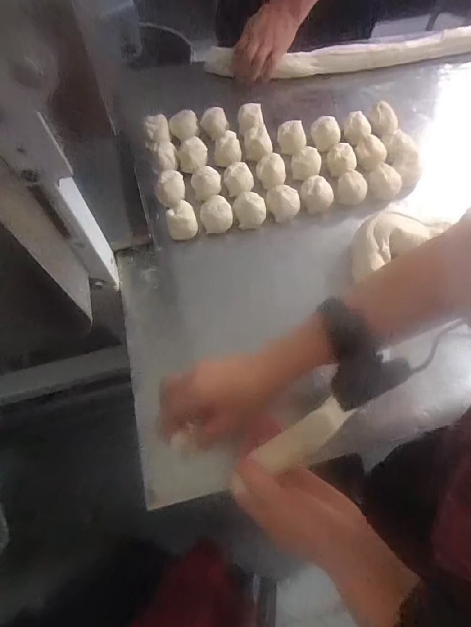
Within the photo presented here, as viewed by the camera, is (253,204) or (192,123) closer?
(253,204)

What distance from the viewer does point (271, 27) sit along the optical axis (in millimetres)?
711

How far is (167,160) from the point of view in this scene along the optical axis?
551 mm

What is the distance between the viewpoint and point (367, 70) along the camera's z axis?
0.711 m

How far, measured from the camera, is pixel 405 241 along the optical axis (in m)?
0.473

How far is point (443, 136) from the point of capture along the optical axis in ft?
2.943

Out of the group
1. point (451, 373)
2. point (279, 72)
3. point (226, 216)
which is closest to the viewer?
point (451, 373)

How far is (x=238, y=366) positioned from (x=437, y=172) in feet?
3.172

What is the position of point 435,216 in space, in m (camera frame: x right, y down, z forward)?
(0.622, -0.302, 1.069)

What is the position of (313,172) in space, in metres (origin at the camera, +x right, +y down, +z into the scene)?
(0.125, -0.229, 0.554)

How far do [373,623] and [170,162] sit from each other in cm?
59.3

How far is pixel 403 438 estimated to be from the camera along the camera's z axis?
15.77 inches

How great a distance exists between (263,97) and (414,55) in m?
0.330

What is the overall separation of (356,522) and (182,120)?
61.8 cm

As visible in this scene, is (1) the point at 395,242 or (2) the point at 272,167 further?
(2) the point at 272,167

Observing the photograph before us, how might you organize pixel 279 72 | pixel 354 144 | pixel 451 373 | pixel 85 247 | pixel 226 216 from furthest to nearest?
1. pixel 279 72
2. pixel 354 144
3. pixel 226 216
4. pixel 451 373
5. pixel 85 247

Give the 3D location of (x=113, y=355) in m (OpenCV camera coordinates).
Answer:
(-0.246, 0.085, 0.693)

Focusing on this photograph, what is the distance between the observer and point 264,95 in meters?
0.690

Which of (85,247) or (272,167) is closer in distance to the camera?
(85,247)

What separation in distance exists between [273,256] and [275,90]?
396 mm

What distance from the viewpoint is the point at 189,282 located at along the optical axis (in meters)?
0.519

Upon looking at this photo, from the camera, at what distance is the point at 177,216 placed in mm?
488

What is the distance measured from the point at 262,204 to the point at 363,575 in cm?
44.7
